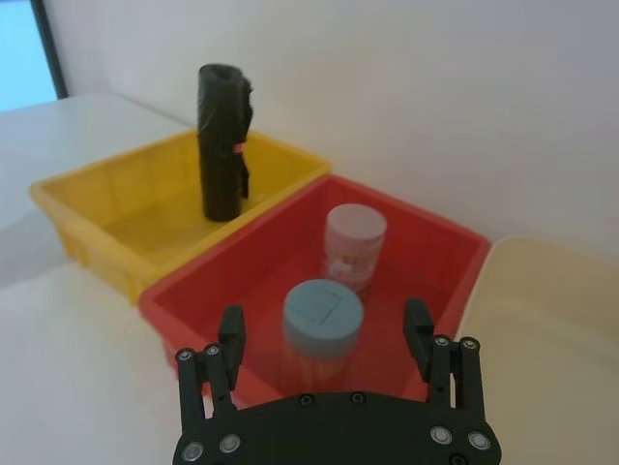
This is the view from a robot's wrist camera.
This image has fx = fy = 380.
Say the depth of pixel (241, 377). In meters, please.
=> 0.210
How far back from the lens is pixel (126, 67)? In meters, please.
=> 0.661
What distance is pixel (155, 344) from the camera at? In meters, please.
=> 0.302
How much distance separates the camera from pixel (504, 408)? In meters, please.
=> 0.287
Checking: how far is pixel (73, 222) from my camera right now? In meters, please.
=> 0.302
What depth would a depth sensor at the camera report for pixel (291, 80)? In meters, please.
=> 0.486
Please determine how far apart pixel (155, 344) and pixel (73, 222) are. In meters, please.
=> 0.118
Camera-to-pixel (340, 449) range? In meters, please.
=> 0.097
